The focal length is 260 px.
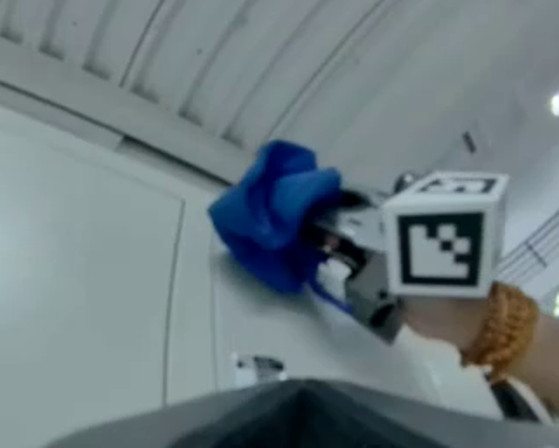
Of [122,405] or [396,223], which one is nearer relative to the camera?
[122,405]

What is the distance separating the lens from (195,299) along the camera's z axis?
0.588ft

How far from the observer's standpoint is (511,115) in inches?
164.67

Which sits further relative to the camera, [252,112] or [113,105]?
[252,112]

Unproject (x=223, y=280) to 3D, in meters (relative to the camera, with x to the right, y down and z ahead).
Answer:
(-0.046, 0.046, 0.209)

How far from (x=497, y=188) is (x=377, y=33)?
4.455 ft

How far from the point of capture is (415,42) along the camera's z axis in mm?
1115

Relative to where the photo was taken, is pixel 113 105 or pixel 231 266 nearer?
pixel 231 266

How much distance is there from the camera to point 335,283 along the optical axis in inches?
12.30

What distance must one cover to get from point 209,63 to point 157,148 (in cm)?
44.8

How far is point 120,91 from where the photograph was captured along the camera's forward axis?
3.465 ft

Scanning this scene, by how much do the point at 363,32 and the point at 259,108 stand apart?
2.044ft

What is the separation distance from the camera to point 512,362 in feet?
0.471

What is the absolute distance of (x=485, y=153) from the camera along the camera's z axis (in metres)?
4.774

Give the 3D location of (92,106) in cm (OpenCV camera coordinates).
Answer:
(-76.9, -49.3, 93.5)

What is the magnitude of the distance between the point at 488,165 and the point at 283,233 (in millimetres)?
6892

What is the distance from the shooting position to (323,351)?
216 millimetres

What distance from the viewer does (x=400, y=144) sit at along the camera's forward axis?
1.305 metres

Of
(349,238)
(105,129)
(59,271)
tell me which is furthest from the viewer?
(105,129)

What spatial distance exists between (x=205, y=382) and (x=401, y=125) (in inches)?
59.12

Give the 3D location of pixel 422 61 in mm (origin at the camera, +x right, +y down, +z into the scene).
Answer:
(735, -879, 1168)

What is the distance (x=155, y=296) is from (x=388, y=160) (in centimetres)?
143.0

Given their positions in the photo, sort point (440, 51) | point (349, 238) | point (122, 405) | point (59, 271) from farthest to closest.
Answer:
point (440, 51) → point (349, 238) → point (59, 271) → point (122, 405)
